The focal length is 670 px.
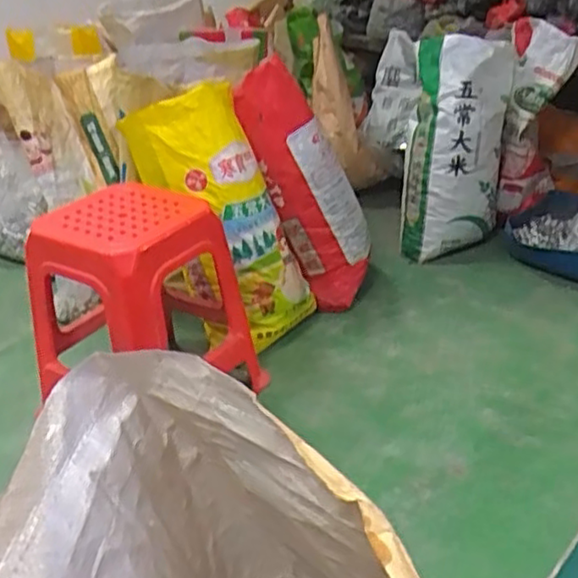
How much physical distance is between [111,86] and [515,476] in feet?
5.44

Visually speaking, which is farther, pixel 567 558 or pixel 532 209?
pixel 532 209

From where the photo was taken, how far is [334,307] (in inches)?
75.48

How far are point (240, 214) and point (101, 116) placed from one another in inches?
31.45

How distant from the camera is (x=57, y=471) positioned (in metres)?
0.48

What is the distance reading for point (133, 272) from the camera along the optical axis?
1261 mm

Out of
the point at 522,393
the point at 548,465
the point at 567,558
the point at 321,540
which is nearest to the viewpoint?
the point at 567,558

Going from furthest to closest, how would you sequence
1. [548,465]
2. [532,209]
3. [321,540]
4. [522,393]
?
1. [532,209]
2. [522,393]
3. [548,465]
4. [321,540]

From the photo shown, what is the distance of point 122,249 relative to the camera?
129.0 centimetres

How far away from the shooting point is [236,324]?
1.62 meters

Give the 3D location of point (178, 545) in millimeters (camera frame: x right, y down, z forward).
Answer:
(-93, 217, 571)

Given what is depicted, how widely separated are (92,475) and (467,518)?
3.052 feet

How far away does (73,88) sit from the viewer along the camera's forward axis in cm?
221.9

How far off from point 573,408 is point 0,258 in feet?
6.19

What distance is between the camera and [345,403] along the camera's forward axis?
62.78 inches

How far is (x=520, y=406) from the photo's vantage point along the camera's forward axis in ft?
4.87

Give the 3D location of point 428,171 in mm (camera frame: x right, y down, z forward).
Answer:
(442, -373, 2125)

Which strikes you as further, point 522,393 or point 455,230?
point 455,230

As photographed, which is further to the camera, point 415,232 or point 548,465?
point 415,232

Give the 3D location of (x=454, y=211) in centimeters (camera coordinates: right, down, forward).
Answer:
(53.1, -25.0, 214.8)

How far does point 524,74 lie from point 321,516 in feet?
6.96

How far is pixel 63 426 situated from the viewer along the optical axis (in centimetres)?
49.5

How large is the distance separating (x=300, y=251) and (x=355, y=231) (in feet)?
0.56
